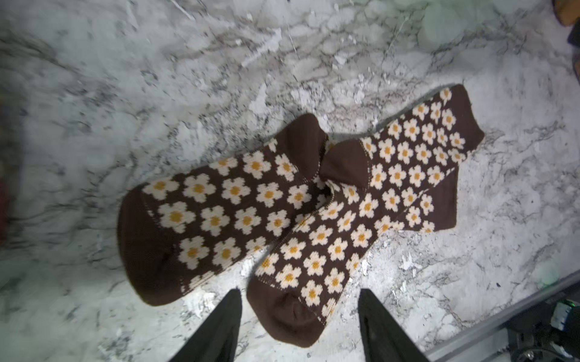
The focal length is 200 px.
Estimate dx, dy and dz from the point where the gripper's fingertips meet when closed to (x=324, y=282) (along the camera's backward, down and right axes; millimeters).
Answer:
(-83, 31, 25)

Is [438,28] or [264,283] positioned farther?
[438,28]

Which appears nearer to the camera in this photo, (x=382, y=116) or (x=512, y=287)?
(x=382, y=116)

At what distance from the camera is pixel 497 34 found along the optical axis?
0.849 ft

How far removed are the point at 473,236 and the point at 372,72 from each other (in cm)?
21.7

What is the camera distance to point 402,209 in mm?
204

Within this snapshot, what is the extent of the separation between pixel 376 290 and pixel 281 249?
0.111 meters

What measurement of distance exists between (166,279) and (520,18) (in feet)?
1.625

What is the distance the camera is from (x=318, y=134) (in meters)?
0.175

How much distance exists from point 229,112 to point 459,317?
324 mm

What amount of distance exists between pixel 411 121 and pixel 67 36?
0.282m

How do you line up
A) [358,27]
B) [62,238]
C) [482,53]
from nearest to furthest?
[62,238], [358,27], [482,53]

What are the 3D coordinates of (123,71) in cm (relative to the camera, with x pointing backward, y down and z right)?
(-14.4, -7.6, -12.3)

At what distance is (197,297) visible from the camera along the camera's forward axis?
0.157 metres

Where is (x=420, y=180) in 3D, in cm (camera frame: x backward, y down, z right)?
(-21.1, -0.4, 12.9)

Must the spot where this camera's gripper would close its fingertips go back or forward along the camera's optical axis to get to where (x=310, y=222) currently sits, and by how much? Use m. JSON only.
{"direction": "forward", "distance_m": 0.074}

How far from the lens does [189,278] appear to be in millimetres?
146

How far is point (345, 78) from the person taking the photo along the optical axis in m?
0.195

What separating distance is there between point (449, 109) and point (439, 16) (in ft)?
0.330

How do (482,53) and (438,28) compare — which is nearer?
(438,28)

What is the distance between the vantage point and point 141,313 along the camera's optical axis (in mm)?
146

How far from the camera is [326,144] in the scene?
0.182m

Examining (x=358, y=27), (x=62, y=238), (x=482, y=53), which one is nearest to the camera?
(x=62, y=238)

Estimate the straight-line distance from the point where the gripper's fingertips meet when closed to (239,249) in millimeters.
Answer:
79

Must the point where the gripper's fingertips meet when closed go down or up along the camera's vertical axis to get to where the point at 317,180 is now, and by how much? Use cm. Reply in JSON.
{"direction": "up", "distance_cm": 5.4}

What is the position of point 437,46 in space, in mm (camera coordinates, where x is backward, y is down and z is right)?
(-229, -147, 160)

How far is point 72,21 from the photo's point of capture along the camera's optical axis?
0.447 feet
